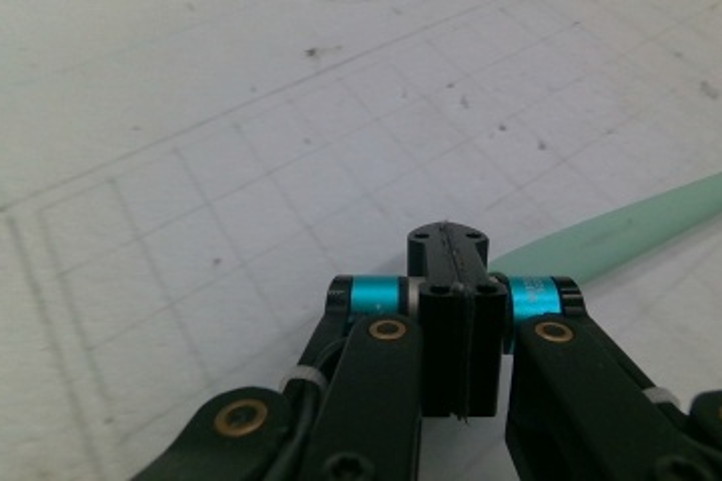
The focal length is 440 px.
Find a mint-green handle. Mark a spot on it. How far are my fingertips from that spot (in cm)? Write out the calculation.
Where the fingertips would meet: at (438, 269), depth: about 11.4 cm
Mint-green handle: at (582, 251), depth: about 11.7 cm
Ahead = object depth - fingertip depth = 11.7 - 11.4 = 0.3 cm
Right of the fingertips: about 3.9 cm
Down from the fingertips: about -0.4 cm
Distance = sqrt(ahead^2 + right^2 + down^2) = sqrt(0.3^2 + 3.9^2 + (-0.4)^2) = 3.9 cm
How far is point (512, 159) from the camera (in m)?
0.14
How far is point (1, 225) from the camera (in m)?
0.12
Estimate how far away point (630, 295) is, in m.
0.12
